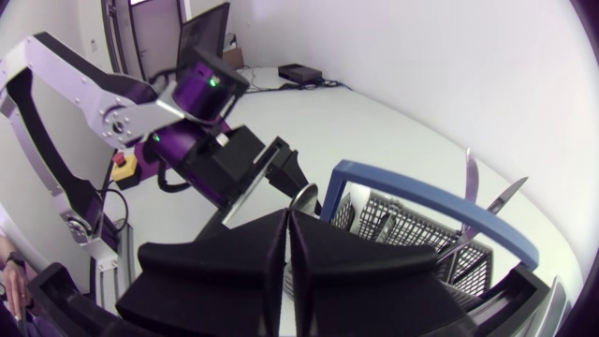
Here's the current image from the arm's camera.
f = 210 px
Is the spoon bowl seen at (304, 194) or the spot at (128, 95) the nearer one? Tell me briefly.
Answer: The spot at (128, 95), it seems.
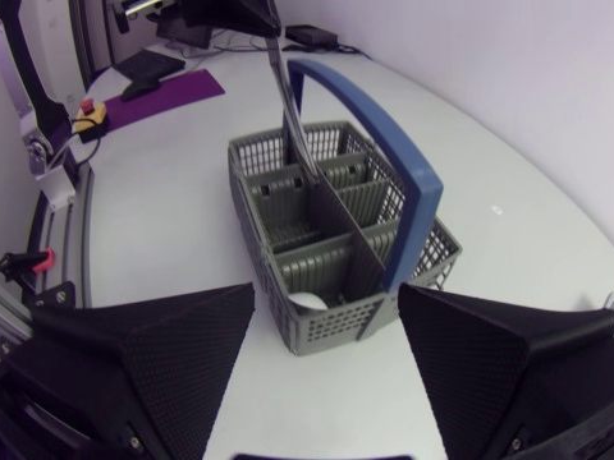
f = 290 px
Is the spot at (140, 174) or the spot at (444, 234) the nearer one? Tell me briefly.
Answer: The spot at (444, 234), it seems.
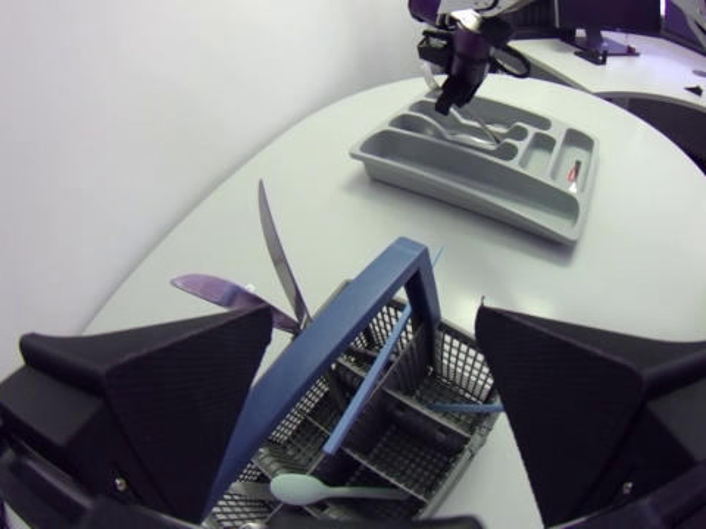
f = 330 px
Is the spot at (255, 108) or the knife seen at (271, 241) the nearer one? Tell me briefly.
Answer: The knife seen at (271, 241), it seems.
